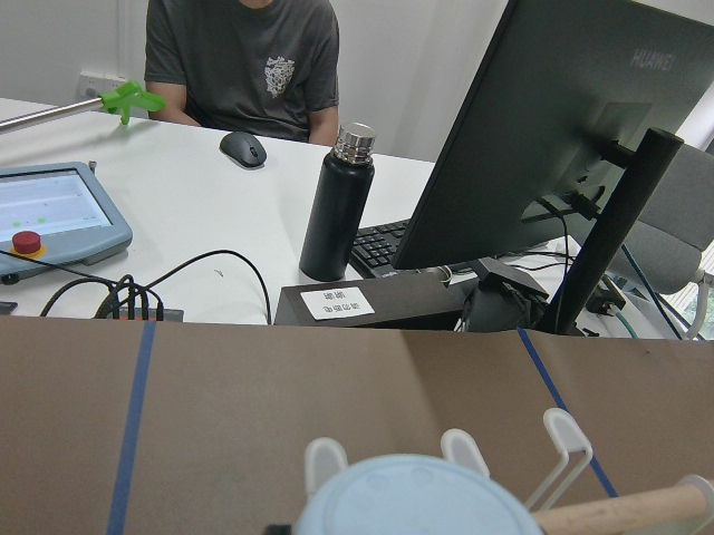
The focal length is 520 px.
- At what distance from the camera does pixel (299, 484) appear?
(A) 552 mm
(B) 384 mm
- (B) 384 mm
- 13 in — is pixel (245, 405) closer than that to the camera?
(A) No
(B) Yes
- (A) No
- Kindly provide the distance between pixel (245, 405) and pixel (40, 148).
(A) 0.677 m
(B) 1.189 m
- (A) 0.677 m
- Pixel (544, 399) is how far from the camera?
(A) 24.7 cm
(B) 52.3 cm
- (B) 52.3 cm
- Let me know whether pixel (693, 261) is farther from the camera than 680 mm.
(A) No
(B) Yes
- (B) Yes
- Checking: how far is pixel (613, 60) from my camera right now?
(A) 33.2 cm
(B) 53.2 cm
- (B) 53.2 cm
